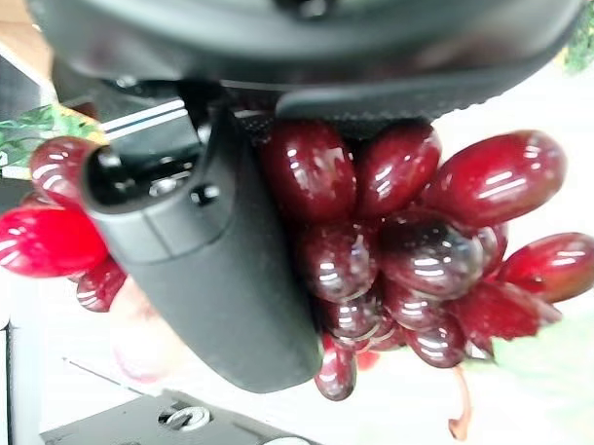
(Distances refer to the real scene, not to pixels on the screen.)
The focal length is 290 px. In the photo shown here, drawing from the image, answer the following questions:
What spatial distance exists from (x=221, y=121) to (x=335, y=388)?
9.5 centimetres

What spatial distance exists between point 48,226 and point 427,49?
4.21 inches

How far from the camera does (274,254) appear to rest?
6.5 centimetres

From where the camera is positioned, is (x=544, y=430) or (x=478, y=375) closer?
(x=544, y=430)

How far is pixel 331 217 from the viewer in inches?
2.81

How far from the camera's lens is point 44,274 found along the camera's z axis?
0.296ft

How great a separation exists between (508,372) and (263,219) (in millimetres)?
64

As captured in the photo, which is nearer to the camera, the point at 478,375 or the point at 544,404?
the point at 544,404

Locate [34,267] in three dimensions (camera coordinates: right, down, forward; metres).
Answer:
(-0.078, 0.013, 0.087)

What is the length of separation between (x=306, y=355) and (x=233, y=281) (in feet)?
0.120

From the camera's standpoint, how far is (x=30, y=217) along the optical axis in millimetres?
86

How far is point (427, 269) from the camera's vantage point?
0.226 ft

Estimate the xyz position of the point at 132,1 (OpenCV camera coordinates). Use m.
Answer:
(-0.022, -0.029, 0.039)

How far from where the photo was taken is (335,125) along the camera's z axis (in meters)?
0.070

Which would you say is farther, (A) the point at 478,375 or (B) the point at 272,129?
(A) the point at 478,375

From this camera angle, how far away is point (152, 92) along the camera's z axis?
0.177ft

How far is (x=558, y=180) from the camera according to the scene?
6.7 centimetres

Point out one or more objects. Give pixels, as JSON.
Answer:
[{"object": "red grapes", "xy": [405, 228]}]
